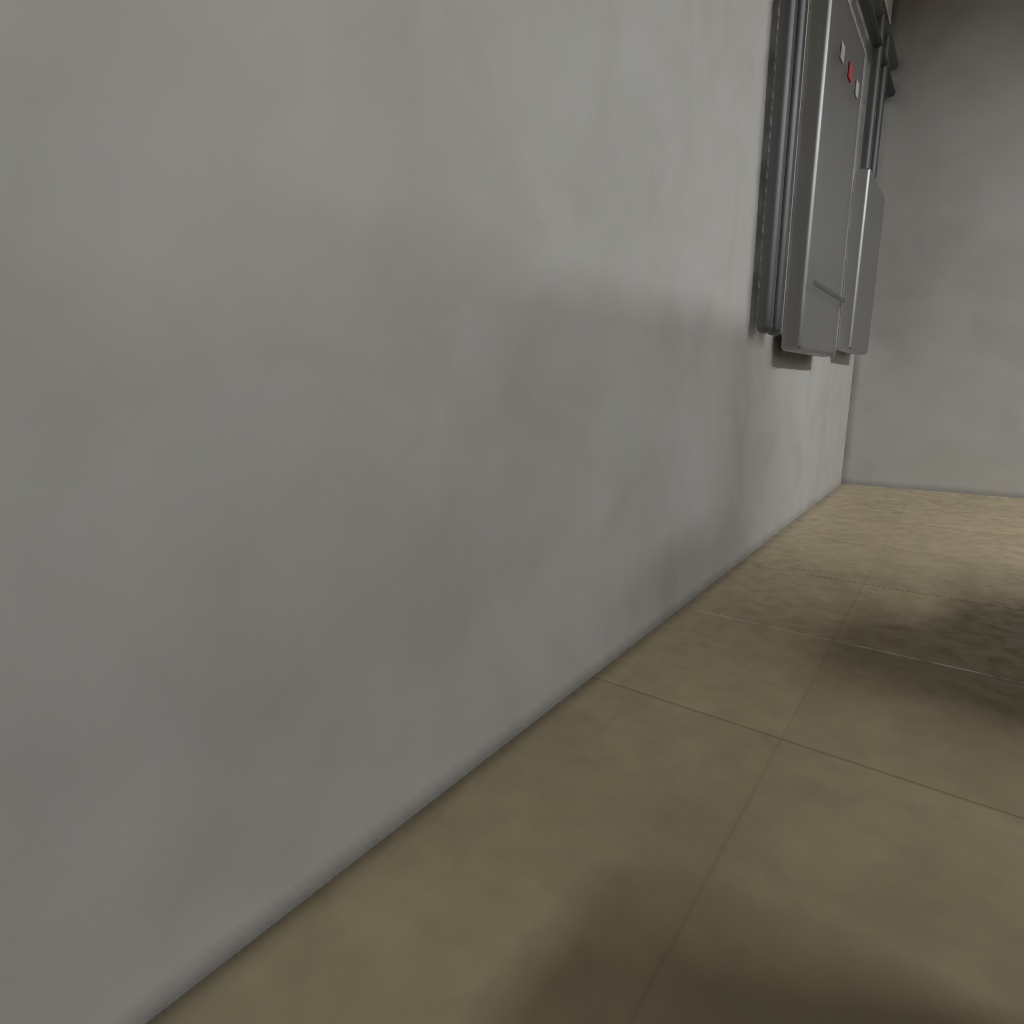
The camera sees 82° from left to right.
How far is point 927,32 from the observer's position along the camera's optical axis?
3572 mm

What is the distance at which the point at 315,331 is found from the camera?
0.75 m

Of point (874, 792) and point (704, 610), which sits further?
point (704, 610)

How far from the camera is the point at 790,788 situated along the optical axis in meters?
1.06

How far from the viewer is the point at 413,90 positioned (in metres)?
0.82

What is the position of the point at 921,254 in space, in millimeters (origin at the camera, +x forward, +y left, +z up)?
(3773, -2640, 1660)

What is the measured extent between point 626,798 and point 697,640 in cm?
73.4

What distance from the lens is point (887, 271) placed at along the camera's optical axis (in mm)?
3896

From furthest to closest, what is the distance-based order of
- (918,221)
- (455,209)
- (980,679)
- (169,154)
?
(918,221)
(980,679)
(455,209)
(169,154)

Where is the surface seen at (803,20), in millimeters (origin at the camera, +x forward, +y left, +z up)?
(2007, -1000, 1686)

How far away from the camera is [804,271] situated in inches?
90.66

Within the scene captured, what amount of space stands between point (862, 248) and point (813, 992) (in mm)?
3583

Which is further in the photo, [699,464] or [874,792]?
[699,464]

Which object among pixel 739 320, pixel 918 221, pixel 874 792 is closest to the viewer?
pixel 874 792

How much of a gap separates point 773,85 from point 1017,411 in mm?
2854

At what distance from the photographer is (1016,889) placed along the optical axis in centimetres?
84.7

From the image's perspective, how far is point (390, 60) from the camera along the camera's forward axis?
31.03 inches

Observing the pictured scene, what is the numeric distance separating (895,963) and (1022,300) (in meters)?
4.22

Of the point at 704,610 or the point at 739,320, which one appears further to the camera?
the point at 739,320

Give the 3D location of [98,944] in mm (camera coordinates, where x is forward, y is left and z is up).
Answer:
(629, 445, -465)

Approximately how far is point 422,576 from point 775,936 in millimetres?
699

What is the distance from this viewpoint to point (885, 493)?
3.88m

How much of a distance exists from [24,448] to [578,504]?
991mm
